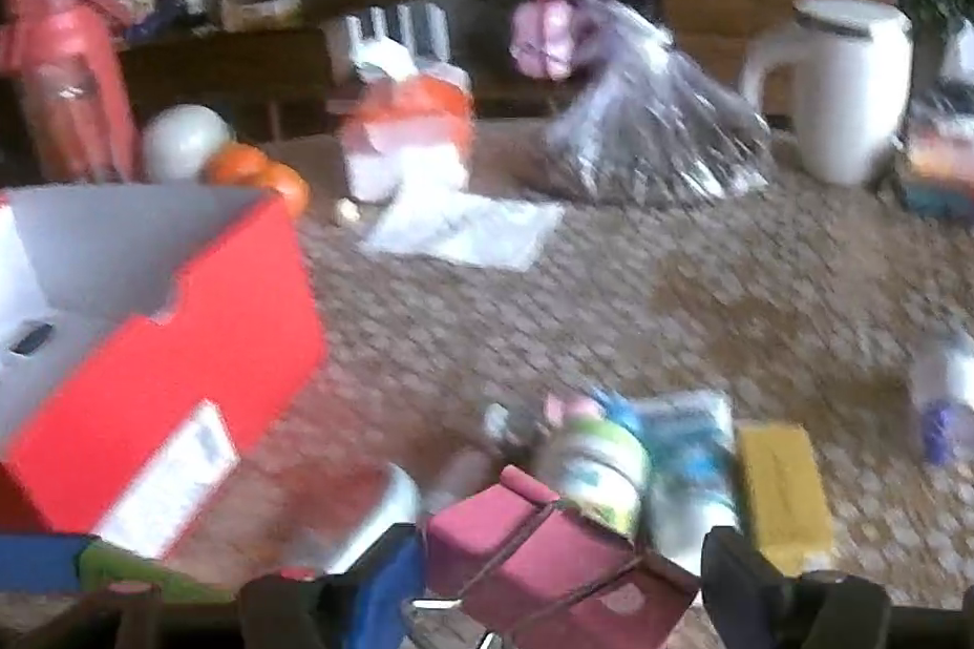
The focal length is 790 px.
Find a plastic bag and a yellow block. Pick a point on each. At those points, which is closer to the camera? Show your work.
Plastic bag: pixel (656, 132), depth ≈ 56.0 cm
Yellow block: pixel (779, 464), depth ≈ 31.5 cm
Comparison: 31.5 < 56.0
Answer: yellow block
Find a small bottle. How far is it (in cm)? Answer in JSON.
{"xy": [948, 378], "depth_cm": 33.6}
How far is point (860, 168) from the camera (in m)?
0.571
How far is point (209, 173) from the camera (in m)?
0.598
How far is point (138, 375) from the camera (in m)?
0.300
